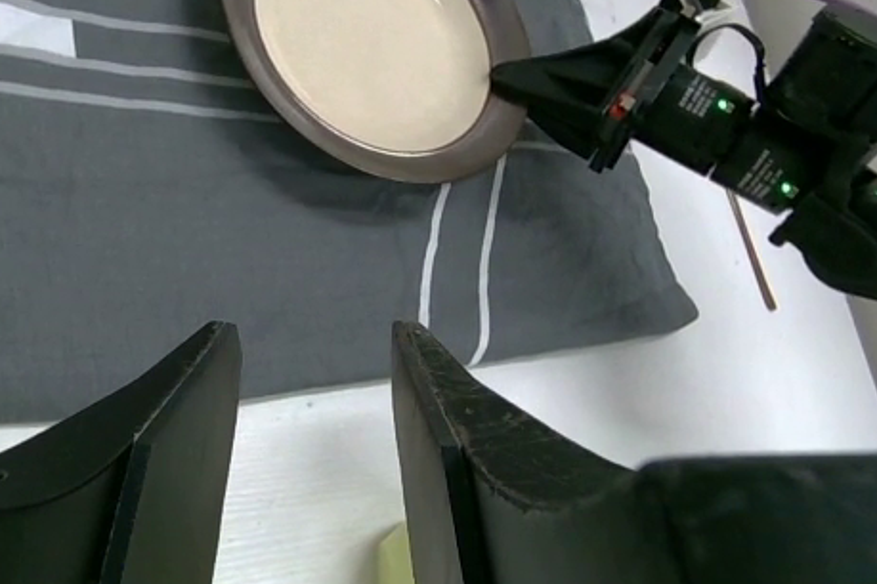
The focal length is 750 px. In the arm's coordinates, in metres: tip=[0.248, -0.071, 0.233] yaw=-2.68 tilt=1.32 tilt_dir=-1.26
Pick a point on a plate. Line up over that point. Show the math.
Plate: at (369, 18)
Going straight down, the gripper lands at: (72, 460)
Error right in the image ≈ 0.147 m
Error up in the image ≈ 0.287 m
Image right, in the arm's axes = (cos(yaw), sin(yaw)) = (cos(-2.68), sin(-2.68)) = (-0.895, -0.445)
Image up, in the arm's axes = (-sin(yaw), cos(yaw)) = (0.445, -0.895)
Move = error right · image right + error up · image up = 0.147 · (-0.895, -0.445) + 0.287 · (0.445, -0.895) = (-0.004, -0.322) m
Target = tip + move = (0.248, -0.071) + (-0.004, -0.322) = (0.244, -0.393) m
Distance to move = √((-0.004)² + (-0.322)²) = 0.322 m
Lined up already (within 0.02 m)? 0.322 ≥ 0.02, so no
